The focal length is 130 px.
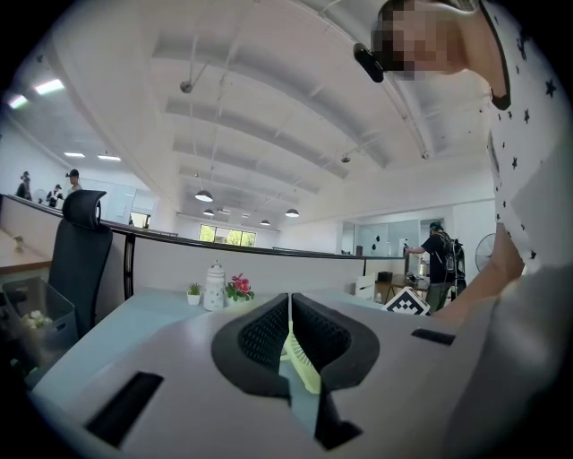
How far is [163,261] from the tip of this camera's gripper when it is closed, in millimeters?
708

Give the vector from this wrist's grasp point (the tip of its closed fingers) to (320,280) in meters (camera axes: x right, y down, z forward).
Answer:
(0.231, 0.335, 0.815)

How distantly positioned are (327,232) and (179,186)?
595.7cm

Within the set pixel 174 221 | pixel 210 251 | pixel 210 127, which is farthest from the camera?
pixel 174 221

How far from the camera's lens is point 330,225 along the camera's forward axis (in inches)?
187.92

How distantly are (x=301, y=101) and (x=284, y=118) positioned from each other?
702mm

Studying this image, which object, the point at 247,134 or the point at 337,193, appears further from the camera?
the point at 337,193

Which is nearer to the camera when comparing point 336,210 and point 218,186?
point 336,210

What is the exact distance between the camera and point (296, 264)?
0.837 metres

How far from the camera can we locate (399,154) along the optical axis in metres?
2.613

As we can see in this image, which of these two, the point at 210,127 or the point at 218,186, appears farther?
the point at 218,186

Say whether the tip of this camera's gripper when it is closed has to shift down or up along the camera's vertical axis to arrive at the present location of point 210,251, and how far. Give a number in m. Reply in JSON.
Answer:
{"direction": "down", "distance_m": 0.069}

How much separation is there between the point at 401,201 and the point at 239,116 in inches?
170.49

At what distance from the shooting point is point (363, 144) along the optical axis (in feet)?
7.794

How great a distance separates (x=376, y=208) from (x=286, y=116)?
326.1cm

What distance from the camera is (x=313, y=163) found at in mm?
3612

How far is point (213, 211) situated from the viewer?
17.404 ft

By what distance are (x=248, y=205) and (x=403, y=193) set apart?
5.682m

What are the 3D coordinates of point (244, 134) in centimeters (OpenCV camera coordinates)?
(-104.1, -222.1, 283.2)

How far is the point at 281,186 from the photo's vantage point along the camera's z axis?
16.472 feet

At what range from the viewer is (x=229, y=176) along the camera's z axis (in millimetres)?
4467

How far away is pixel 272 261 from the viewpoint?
761mm

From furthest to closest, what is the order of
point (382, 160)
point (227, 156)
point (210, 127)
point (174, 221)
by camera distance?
point (174, 221) > point (227, 156) > point (382, 160) > point (210, 127)

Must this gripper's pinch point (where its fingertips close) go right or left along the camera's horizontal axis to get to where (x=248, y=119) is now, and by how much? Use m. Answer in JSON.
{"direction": "left", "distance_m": 0.871}

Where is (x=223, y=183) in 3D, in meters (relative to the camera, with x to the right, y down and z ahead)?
(-2.365, -1.587, 4.569)

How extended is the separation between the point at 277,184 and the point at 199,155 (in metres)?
2.778

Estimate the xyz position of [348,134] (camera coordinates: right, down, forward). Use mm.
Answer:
(1268, -1911, 2365)
